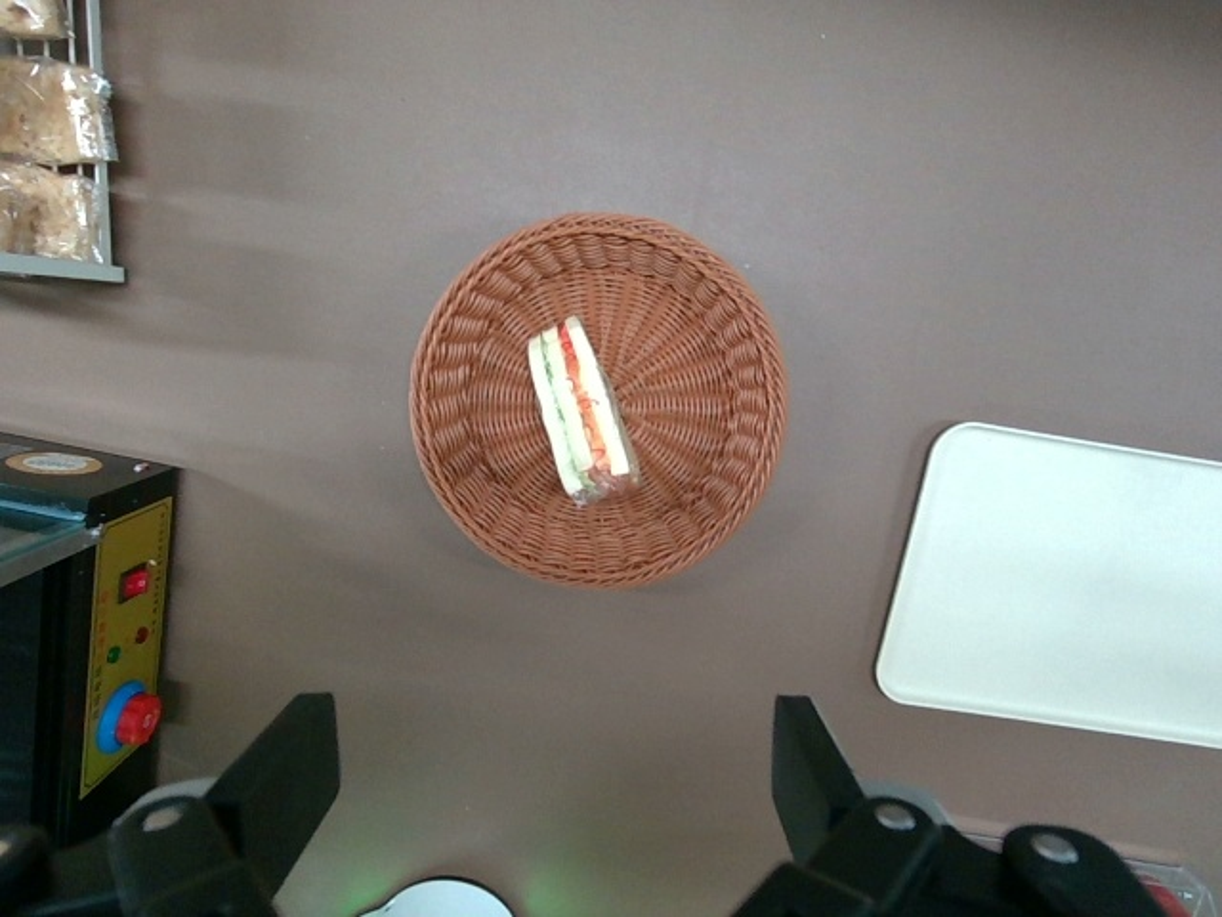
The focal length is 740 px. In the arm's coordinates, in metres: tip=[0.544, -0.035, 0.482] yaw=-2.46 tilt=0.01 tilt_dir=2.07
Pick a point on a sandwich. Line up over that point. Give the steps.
Sandwich: at (577, 411)
Spot straight below the gripper: (596, 455)
Error right in the image ≈ -0.014 m
Error up in the image ≈ 0.028 m
Image right, in the arm's axes = (cos(yaw), sin(yaw)) = (cos(-2.46), sin(-2.46)) = (-0.777, -0.630)
Image up, in the arm's axes = (-sin(yaw), cos(yaw)) = (0.630, -0.777)
Move = error right × image right + error up × image up = -0.014 × (-0.777, -0.630) + 0.028 × (0.630, -0.777) = (0.029, -0.013) m
New position = tip + move = (0.544, -0.035) + (0.029, -0.013) = (0.573, -0.048) m
Distance to move = √(0.029² + (-0.013)²) = 0.032 m
Lined up before the move (within 0.02 m)? 0.032 ≥ 0.02, so no
